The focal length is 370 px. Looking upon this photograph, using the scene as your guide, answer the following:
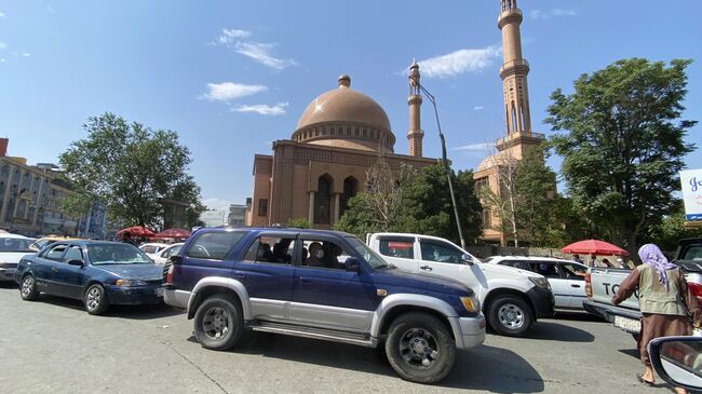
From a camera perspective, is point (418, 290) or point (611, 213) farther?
point (611, 213)

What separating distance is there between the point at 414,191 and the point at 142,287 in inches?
806

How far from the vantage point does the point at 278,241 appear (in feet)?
17.2

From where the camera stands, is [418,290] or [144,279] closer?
[418,290]

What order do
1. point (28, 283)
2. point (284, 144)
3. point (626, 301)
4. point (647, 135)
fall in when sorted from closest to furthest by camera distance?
point (626, 301)
point (28, 283)
point (647, 135)
point (284, 144)

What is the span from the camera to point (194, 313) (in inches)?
210

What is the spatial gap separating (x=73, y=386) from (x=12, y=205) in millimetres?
69518

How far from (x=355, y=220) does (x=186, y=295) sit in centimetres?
2535

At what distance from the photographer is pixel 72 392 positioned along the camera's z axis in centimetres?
362

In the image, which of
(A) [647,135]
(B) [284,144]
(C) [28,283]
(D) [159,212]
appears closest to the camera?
(C) [28,283]

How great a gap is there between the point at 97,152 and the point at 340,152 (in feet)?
79.5

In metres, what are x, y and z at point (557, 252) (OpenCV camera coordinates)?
(12.61, 3.36, 22.83)

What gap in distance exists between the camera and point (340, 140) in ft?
167

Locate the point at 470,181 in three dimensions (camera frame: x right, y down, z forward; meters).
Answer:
(8.75, -1.11, 27.45)

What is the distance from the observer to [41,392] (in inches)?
141

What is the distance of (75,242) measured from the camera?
829 cm

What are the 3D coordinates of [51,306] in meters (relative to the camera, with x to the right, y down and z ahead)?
(-6.38, 2.32, 7.97)

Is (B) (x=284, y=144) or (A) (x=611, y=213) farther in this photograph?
(B) (x=284, y=144)

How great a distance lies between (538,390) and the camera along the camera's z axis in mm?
4102

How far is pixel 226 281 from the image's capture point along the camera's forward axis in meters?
5.09

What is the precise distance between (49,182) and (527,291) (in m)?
81.7

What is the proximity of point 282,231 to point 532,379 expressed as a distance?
367 cm

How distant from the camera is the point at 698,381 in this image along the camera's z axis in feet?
6.26
